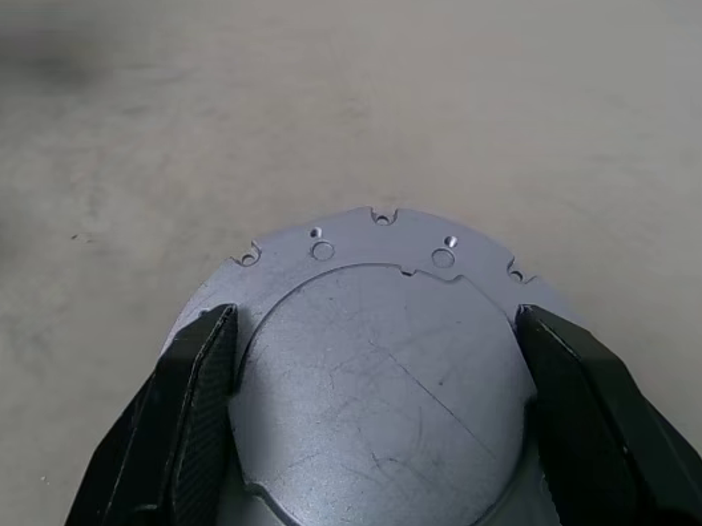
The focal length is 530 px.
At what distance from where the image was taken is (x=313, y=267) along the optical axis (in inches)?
4.22

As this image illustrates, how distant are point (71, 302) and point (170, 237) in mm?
29

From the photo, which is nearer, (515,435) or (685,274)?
(515,435)

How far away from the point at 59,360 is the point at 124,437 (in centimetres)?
6.1

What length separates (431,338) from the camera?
99mm

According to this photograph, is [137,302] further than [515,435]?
Yes

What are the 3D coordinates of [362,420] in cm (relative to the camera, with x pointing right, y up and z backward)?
(0.2, -2.7, -9.1)

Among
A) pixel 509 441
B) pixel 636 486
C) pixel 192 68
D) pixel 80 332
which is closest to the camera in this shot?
pixel 636 486

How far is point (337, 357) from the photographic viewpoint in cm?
9.7

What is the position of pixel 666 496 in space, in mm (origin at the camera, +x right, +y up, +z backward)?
(36, -27, -64)

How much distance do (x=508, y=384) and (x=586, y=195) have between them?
7.6cm

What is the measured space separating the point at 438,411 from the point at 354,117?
100mm

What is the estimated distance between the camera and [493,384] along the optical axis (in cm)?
9.6

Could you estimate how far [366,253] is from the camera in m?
0.11

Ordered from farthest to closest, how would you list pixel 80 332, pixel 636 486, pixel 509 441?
pixel 80 332
pixel 509 441
pixel 636 486

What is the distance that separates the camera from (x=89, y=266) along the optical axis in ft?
0.43

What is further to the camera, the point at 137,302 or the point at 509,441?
the point at 137,302

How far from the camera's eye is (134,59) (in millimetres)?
171

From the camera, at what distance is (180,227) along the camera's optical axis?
13.8 centimetres

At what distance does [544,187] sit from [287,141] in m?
0.07

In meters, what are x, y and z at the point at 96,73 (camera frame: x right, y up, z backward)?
(-0.084, 0.063, -0.167)

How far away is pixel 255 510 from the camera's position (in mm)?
86
